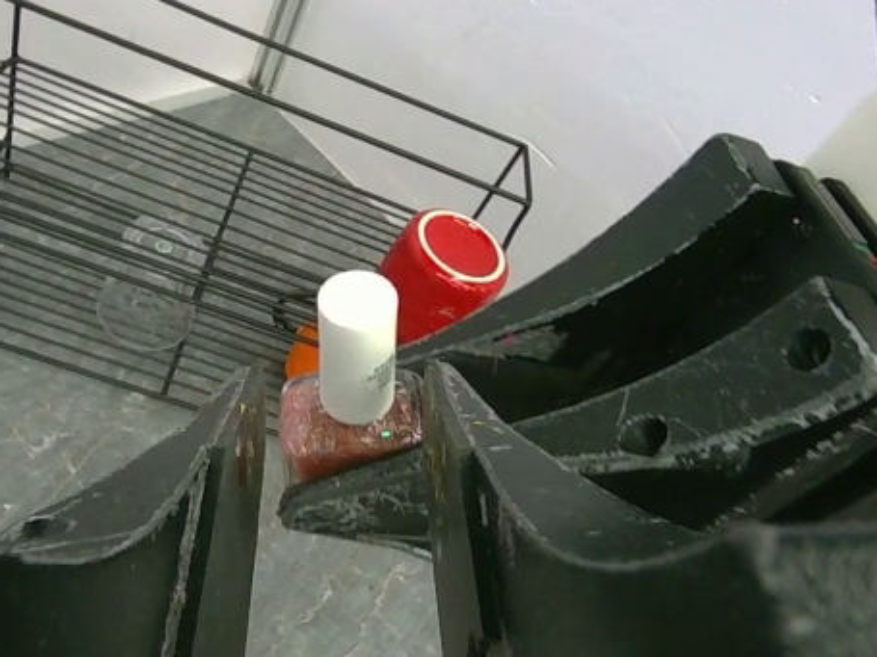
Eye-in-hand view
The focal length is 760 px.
teleop here, will the white cylindrical cap fit between the pads at 1.3 in open?
=> yes
Ranking the white cylindrical cap and the red cup seen at (444, 266) by distance from the camera, which comes out farther?
=> the red cup
Find the real distance, not the image one, between the red cup seen at (444, 266) and the white cylindrical cap seen at (357, 301). Report lengths in inches.
=> approximately 15.2 in
